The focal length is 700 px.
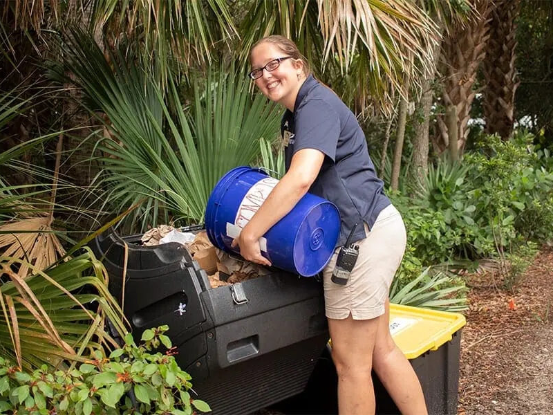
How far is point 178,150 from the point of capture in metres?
4.03

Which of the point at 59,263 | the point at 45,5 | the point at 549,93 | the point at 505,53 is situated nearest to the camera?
the point at 59,263

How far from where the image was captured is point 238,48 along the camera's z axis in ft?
14.1

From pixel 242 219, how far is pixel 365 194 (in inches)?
18.3

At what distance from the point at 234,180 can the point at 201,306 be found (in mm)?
554

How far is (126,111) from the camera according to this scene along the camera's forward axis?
3.84 m

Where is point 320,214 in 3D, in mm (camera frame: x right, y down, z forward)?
(155, 23, 2465)

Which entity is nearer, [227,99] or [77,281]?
[77,281]

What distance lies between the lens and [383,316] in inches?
110

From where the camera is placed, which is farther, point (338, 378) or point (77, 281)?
point (338, 378)

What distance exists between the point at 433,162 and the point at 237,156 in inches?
209

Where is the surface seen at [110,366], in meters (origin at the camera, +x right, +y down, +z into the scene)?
(-0.53, 0.50, 2.22)

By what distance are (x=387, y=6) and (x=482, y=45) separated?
4.75m

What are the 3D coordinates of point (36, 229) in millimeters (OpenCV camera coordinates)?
(-921, 83, 2688)

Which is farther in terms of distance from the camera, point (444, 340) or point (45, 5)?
point (45, 5)

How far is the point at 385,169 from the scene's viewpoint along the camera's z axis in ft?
24.1

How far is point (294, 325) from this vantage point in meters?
2.58

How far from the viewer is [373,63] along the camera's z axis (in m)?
4.00

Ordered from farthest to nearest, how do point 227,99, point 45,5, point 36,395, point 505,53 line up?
point 505,53, point 45,5, point 227,99, point 36,395

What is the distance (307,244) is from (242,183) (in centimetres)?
37

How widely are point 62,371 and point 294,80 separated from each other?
1.32 m

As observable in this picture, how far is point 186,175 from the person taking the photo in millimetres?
3713

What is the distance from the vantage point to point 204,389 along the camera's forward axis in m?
2.51
